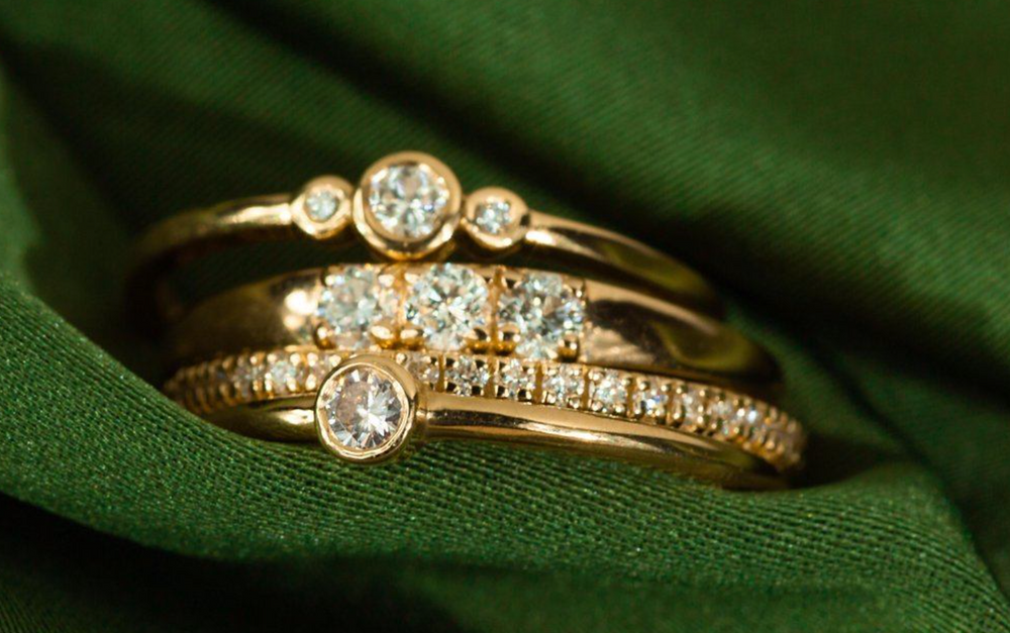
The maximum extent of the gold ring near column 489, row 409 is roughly 1.9 cm.
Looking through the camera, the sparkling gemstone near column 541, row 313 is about 4.7 cm away.
